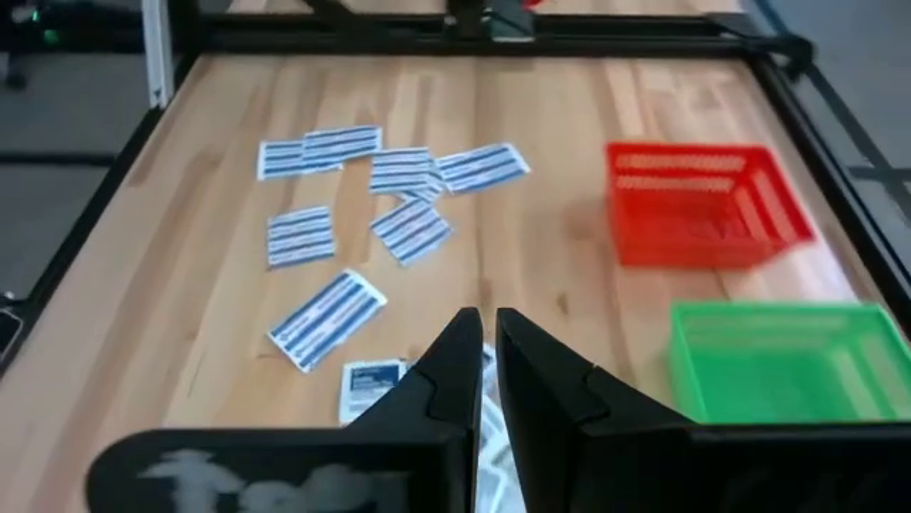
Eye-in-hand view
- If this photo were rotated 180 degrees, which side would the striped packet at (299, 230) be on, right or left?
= right
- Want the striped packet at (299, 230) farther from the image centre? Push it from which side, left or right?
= right
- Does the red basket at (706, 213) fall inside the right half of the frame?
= yes
